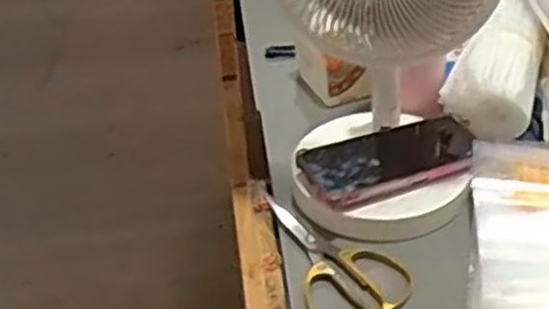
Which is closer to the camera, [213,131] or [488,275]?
[488,275]

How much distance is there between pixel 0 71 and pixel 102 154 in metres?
0.117

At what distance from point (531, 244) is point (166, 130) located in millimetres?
354

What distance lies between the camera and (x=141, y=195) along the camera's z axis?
0.795 m

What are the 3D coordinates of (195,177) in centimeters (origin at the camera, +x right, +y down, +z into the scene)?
(-7.5, 2.2, 78.8)

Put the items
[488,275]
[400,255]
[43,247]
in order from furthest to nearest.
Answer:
[43,247] > [400,255] > [488,275]

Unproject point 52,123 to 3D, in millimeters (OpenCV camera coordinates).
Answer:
(-197, -29, 741)

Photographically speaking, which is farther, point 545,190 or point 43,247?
point 43,247

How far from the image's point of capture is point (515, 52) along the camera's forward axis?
742 millimetres

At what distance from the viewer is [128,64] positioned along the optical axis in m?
0.716

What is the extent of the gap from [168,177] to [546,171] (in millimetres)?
364

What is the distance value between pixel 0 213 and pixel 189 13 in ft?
0.898

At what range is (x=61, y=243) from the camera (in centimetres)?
81.6

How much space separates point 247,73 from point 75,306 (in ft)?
1.006

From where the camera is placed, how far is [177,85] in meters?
0.726

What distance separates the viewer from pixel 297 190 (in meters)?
0.712

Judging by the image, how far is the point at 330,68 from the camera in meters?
0.814

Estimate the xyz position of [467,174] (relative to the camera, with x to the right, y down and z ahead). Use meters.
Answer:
(0.175, 0.019, 0.687)

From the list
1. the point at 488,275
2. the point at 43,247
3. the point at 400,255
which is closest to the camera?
the point at 488,275

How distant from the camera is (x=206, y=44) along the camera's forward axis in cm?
70.4

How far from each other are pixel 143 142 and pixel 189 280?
0.180 meters

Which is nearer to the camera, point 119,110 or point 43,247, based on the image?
point 119,110

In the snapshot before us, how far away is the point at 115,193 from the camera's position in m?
0.792
